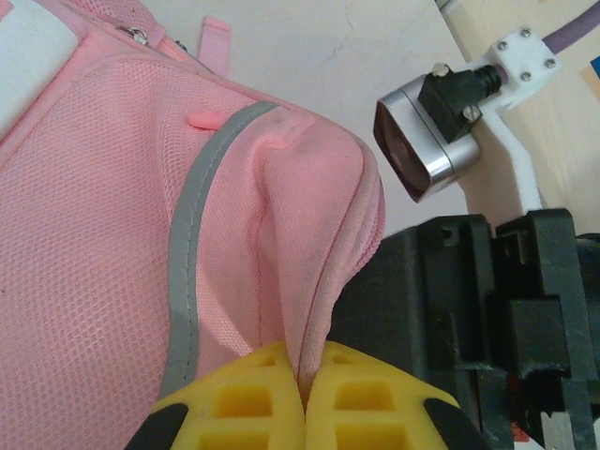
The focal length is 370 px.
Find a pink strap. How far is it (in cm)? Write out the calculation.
Pixel: (216, 39)
Endpoints: (200, 45), (229, 47)
Size in pixels = sqrt((229 - 200)^2 + (47 - 45)^2) = 29 px
Real size: about 2.8 cm
Depth = focal length * real size / size in pixels = 370 * 2.8 / 29 = 35.7 cm
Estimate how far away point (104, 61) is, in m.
0.19
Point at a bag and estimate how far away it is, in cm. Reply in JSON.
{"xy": [230, 227], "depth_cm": 15.2}
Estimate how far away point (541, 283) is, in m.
0.09
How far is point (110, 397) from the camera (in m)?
0.14
